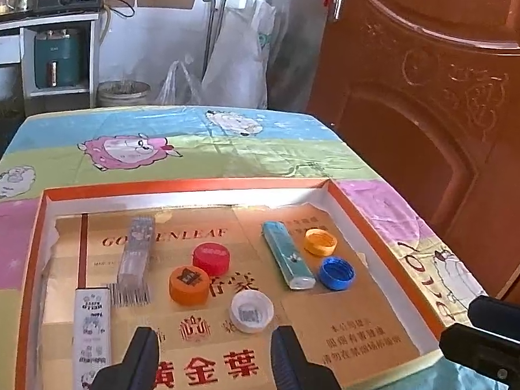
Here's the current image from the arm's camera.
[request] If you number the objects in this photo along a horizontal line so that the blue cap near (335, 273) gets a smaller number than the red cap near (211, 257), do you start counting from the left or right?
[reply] right
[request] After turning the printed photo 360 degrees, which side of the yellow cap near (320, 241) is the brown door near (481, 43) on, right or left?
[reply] right
